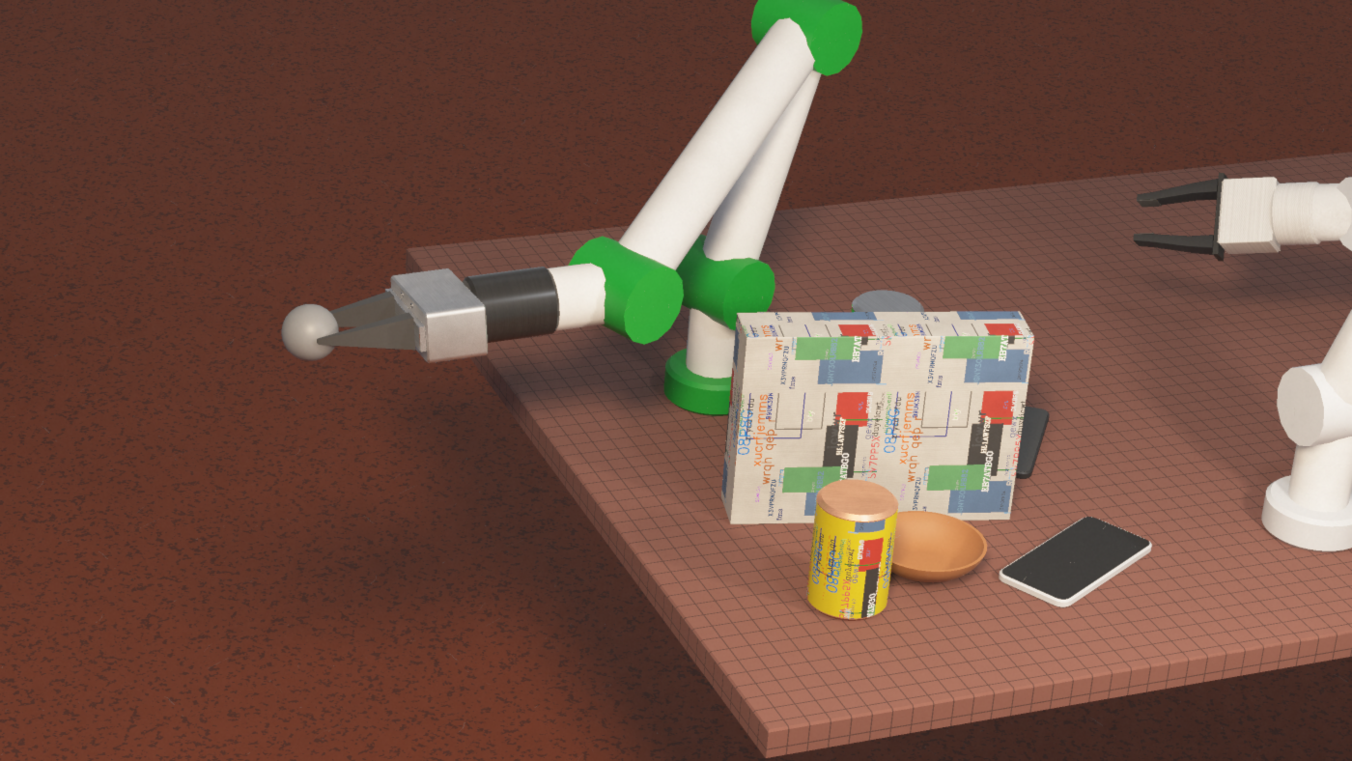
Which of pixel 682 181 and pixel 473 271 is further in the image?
pixel 473 271

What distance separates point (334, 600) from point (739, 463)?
56.70 inches

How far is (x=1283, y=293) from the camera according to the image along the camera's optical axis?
3.474 metres

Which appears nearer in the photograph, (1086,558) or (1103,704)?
(1086,558)

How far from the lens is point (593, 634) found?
4167 mm

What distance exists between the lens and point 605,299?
9.056 feet

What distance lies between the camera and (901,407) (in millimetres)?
2878

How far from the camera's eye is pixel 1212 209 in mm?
3679

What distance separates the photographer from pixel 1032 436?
309.6cm

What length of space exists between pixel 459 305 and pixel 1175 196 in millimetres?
874

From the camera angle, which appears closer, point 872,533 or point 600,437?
point 872,533

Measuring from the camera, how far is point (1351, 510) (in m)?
2.946

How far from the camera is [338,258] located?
5191 mm

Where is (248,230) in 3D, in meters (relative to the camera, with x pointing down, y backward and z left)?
(-0.259, -5.267, 0.737)

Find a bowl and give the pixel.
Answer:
(935,547)

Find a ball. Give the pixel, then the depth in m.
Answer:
[308,331], 2.680 m

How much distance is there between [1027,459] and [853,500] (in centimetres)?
36.8

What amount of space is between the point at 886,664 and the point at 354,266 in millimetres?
2608

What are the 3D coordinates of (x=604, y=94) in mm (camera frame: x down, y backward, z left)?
(-558, -5949, 140)
